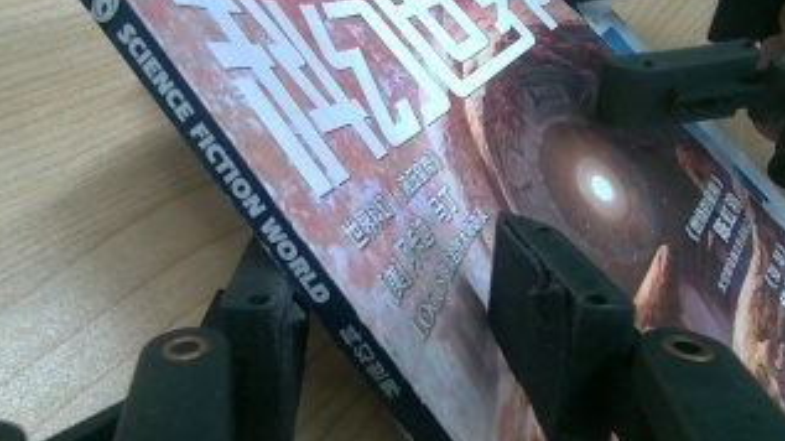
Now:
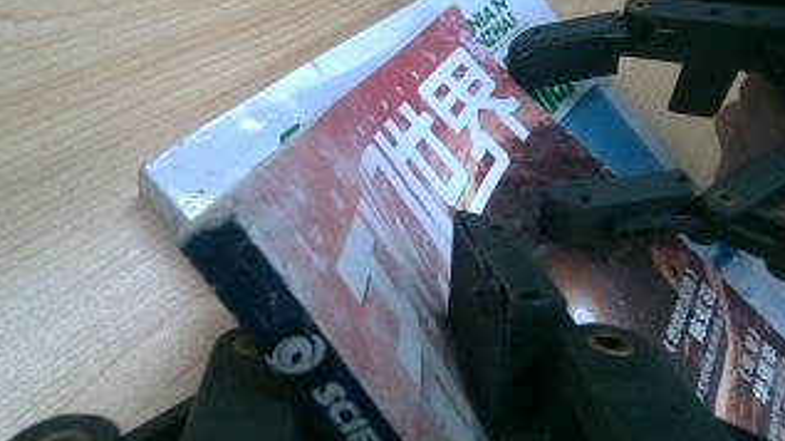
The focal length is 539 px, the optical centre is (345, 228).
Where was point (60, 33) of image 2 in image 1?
out of view
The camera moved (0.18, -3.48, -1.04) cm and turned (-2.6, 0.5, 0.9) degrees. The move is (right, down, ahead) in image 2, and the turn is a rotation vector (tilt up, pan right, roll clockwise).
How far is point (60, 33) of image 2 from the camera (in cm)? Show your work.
Same point in image 1: out of view, so can't triangulate
Depth by eye ≈ 15.7 cm
